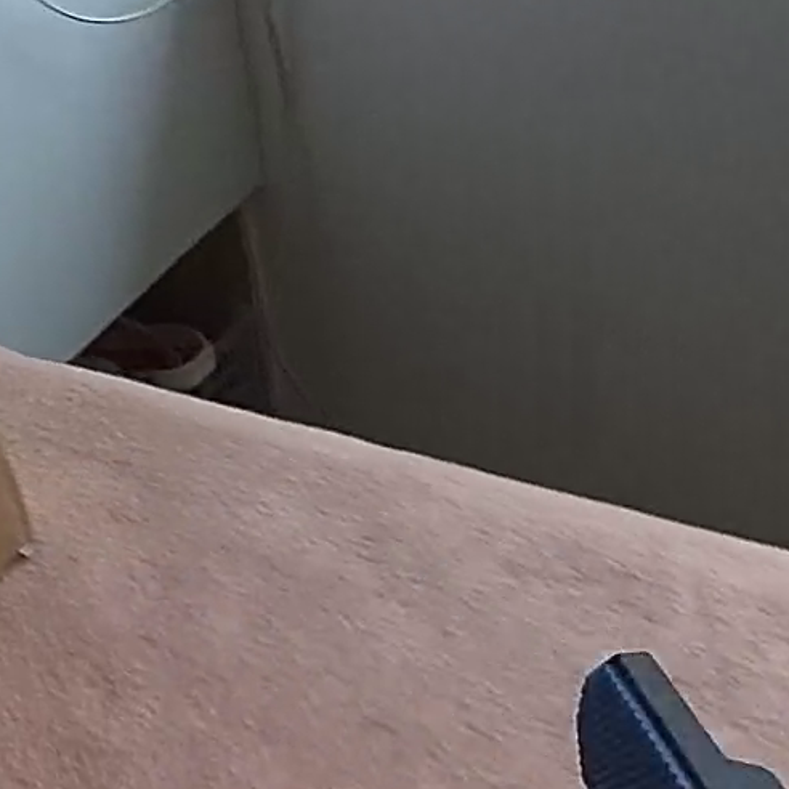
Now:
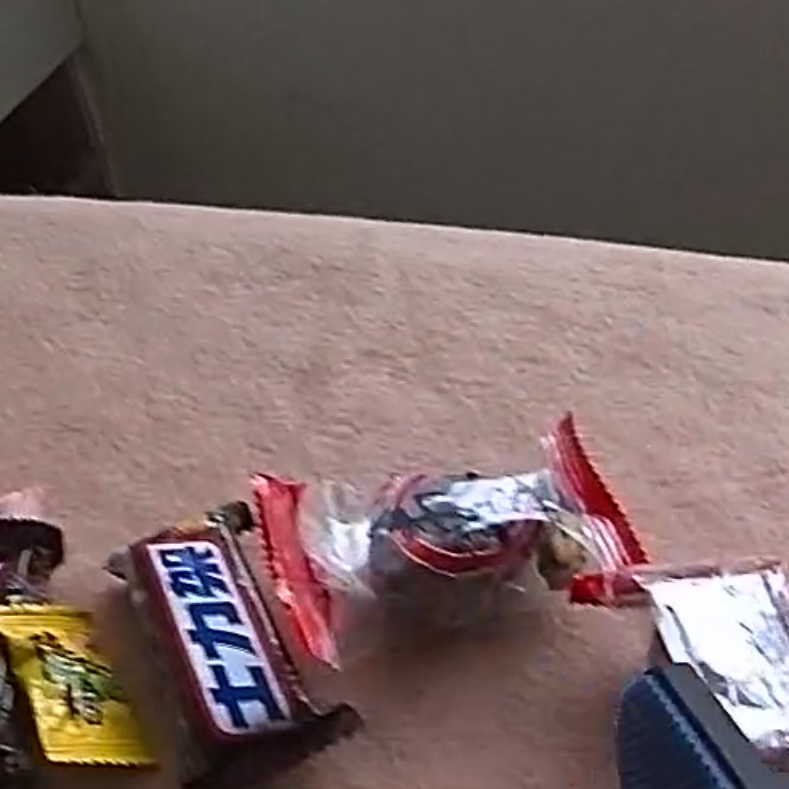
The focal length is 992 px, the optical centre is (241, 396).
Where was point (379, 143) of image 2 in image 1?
[548, 336]
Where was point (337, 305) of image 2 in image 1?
[638, 620]
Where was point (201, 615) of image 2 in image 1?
out of view
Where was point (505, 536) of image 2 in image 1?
out of view
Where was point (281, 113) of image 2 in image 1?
[454, 291]
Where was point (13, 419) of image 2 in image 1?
[315, 704]
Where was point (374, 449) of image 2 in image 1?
hidden
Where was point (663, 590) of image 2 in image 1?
out of view
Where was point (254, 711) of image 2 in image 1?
out of view
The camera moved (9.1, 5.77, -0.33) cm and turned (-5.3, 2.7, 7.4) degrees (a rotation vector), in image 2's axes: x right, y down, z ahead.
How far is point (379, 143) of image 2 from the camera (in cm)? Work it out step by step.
Same point in image 1: (548, 336)
Lens distortion: too large to triangulate
Depth by eye ≈ 81.0 cm
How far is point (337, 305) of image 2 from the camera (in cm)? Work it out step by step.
Same point in image 1: (638, 620)
Lens distortion: too large to triangulate
Depth by eye ≈ 31.2 cm
